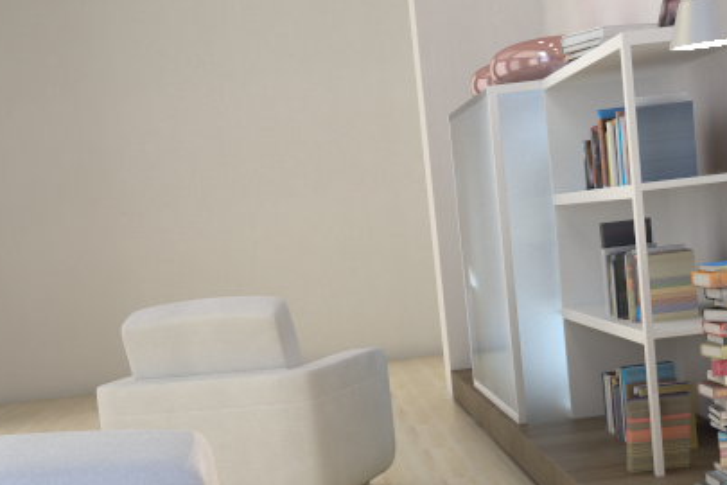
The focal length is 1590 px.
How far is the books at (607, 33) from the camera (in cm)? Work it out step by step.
Edge pixels: (563, 45), (655, 23)
Real size: about 36.1 cm
Size in pixels = sqrt((655 - 563)^2 + (45 - 23)^2) = 95 px
Distance from the camera = focal length * real size / size in pixels = 1590 * 36.1 / 95 = 604.2 cm
